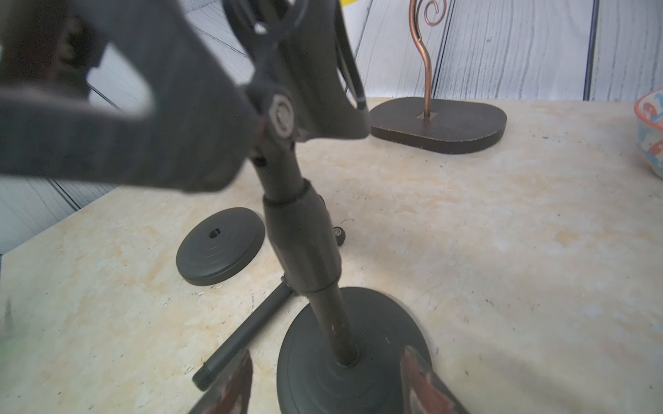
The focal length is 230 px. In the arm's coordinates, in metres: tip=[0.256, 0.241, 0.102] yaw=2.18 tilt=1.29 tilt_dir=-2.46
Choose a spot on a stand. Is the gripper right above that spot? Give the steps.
Stand: at (301, 243)
Going straight down, the gripper lands at: (356, 399)
Error right in the image ≈ 0.000 m
Error up in the image ≈ 0.017 m
Image right, in the arm's axes = (cos(yaw), sin(yaw)) = (cos(2.18), sin(2.18)) = (-0.572, 0.820)
Image up, in the arm's axes = (-sin(yaw), cos(yaw)) = (-0.820, -0.572)
Move = error right * image right + error up * image up = 0.000 * (-0.572, 0.820) + 0.017 * (-0.820, -0.572) = (-0.014, -0.010) m
Goal = tip + move = (0.256, 0.241) + (-0.014, -0.010) = (0.242, 0.231) m
Distance to move = sqrt((-0.014)^2 + (-0.010)^2) = 0.017 m
Lined up (within 0.02 m)? 0.017 < 0.02, so yes
